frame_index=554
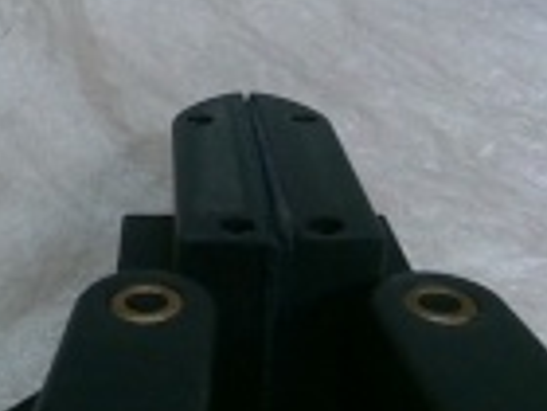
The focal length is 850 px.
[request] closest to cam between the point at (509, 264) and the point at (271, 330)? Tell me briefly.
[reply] The closer one is the point at (271, 330).
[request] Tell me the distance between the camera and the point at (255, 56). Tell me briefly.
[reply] The camera is 5.0 in from the point at (255, 56).
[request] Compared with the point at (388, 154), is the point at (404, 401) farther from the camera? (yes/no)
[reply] no
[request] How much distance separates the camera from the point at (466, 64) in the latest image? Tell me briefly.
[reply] The depth is 5.1 in.
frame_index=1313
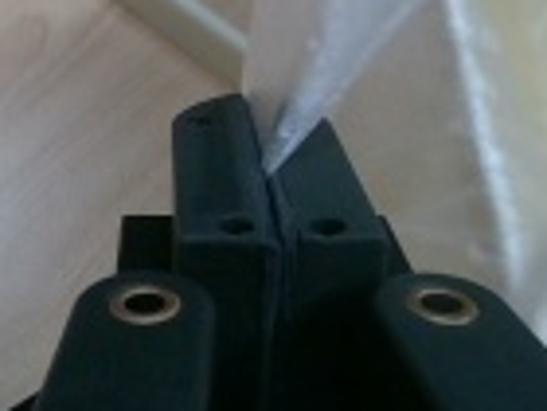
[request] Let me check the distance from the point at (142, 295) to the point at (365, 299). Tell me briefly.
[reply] I'd say 0.9 in.
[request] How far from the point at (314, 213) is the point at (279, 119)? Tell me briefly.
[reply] They're about 1.3 in apart.
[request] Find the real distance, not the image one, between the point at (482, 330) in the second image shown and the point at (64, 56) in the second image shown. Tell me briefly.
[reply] My estimate is 8.9 in.
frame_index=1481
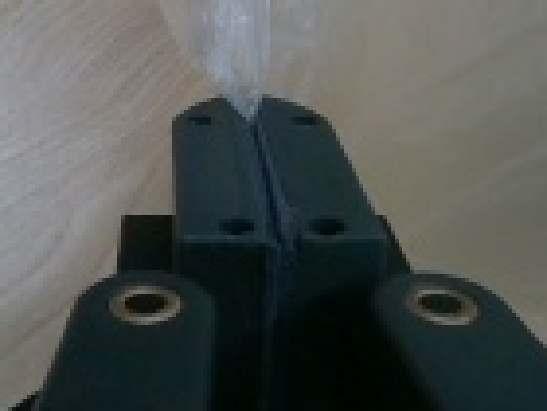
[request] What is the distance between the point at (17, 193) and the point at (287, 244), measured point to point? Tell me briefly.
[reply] About 4.3 in, straight-line.
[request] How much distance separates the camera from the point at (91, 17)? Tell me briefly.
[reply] Roughly 8.3 in from the viewpoint.
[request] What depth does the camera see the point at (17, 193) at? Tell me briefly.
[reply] I'd say 6.9 in.
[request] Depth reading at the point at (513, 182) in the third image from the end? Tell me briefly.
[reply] 4.9 in, roughly.
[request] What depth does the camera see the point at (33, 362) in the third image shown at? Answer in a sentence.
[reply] The camera is 6.3 in from the point at (33, 362) in the third image shown.
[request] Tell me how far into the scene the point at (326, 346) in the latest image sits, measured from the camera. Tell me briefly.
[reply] Around 3.3 in.
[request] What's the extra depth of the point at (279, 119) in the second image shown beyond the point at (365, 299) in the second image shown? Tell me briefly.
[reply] The gap is 1.4 in.
